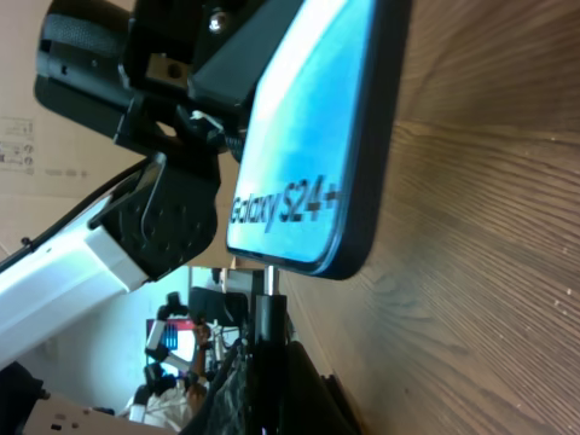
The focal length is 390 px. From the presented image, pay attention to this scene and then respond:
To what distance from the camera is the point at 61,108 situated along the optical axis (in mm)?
238

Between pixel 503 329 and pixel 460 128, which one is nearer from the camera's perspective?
pixel 503 329

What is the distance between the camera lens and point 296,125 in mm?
93

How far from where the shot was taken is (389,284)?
422 millimetres

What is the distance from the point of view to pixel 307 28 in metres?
0.100

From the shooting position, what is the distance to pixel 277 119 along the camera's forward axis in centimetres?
10.9

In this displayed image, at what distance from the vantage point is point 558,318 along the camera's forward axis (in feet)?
0.749

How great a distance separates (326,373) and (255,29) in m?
0.572

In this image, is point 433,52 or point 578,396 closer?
point 578,396

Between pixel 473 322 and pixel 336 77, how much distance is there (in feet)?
0.903

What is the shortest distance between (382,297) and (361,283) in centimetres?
5.6

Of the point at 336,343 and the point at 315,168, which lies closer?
the point at 315,168

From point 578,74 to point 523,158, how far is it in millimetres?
55

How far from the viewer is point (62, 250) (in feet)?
0.847

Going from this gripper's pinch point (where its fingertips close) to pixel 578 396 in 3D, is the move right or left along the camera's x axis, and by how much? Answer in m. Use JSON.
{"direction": "right", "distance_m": 0.160}

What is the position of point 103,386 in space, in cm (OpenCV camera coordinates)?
(-197.2, 177.9, 406.7)

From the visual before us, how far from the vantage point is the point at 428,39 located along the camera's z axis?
36.1 cm

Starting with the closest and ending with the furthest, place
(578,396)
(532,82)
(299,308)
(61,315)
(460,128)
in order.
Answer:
(578,396) < (532,82) < (61,315) < (460,128) < (299,308)

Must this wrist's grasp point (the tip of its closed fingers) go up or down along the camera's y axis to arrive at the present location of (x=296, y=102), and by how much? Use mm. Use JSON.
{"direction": "up", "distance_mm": 63}

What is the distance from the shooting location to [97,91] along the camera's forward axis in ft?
0.750

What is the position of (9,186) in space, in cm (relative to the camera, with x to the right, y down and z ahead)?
(-58.2, -6.4, 79.0)

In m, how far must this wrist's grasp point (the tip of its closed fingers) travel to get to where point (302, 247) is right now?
0.035

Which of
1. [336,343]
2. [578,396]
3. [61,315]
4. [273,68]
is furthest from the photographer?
[336,343]

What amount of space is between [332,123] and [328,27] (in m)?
0.027

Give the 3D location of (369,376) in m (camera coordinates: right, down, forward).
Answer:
(0.093, 0.188, 0.465)

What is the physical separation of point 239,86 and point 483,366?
263 millimetres

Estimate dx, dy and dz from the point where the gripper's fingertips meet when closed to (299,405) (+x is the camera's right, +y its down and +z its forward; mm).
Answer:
(4, -4, -31)
